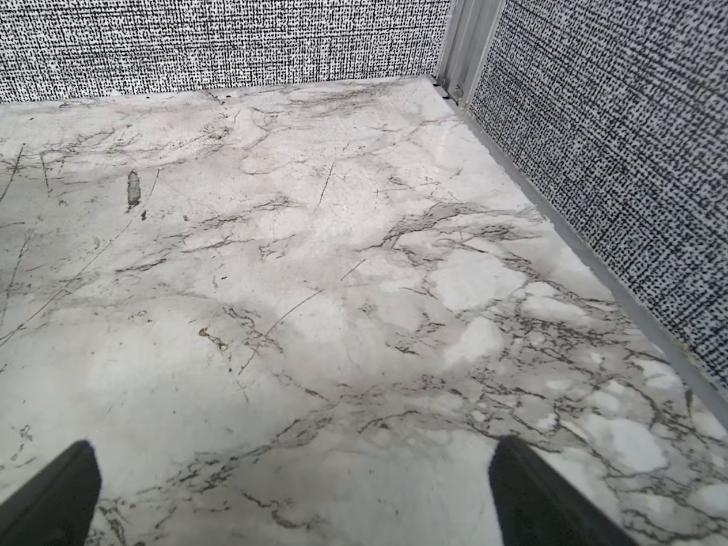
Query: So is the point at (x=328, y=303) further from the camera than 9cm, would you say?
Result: yes
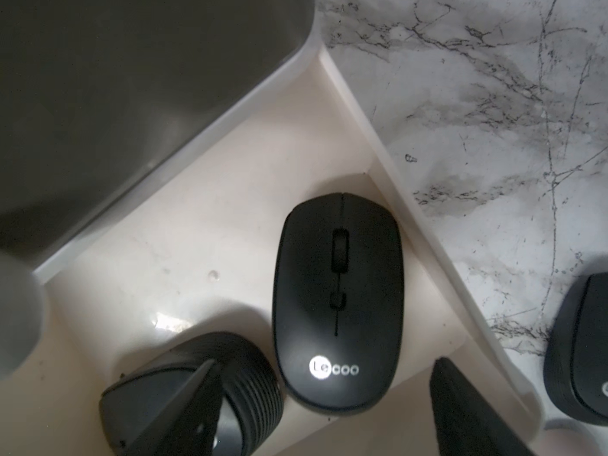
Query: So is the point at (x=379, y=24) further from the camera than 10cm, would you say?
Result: yes
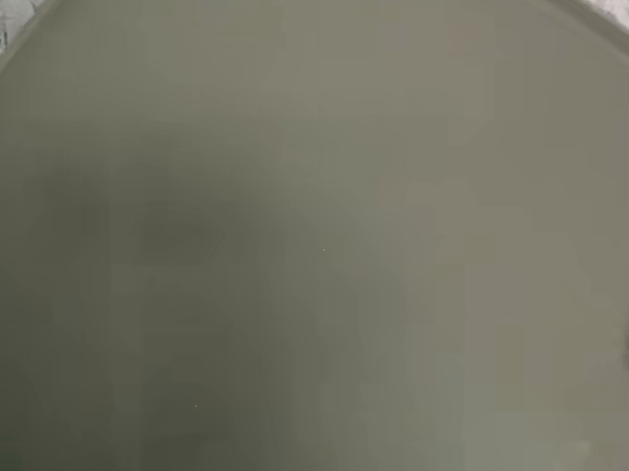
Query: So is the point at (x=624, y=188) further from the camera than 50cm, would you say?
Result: no
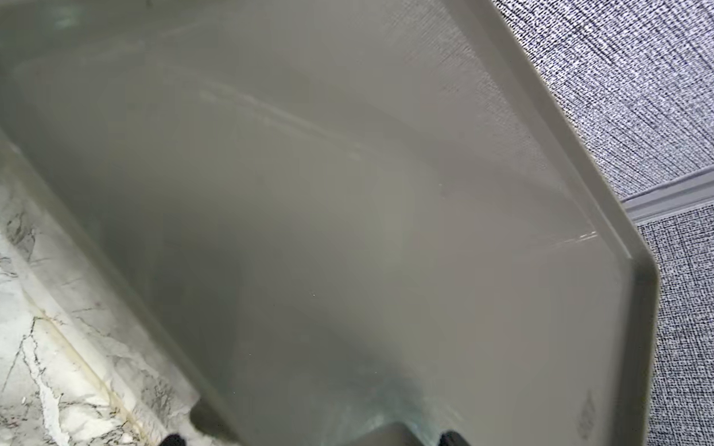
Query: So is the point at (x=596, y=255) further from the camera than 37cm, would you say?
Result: no
